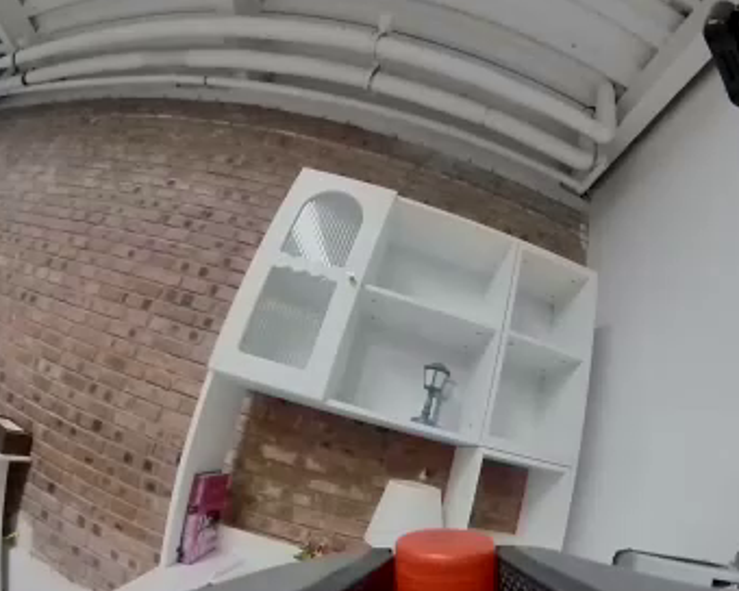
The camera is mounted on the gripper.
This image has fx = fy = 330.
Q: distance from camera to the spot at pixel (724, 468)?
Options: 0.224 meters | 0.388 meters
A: 0.388 meters
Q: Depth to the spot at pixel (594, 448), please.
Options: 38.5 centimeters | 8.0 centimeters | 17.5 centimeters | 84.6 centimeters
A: 84.6 centimeters
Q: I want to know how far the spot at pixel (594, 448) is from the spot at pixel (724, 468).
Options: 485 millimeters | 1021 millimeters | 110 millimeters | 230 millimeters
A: 485 millimeters
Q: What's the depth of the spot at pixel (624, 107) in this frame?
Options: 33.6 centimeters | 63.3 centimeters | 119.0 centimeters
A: 119.0 centimeters
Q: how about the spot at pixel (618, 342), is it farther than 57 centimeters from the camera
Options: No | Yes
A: Yes
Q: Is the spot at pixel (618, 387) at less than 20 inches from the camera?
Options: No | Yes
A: No
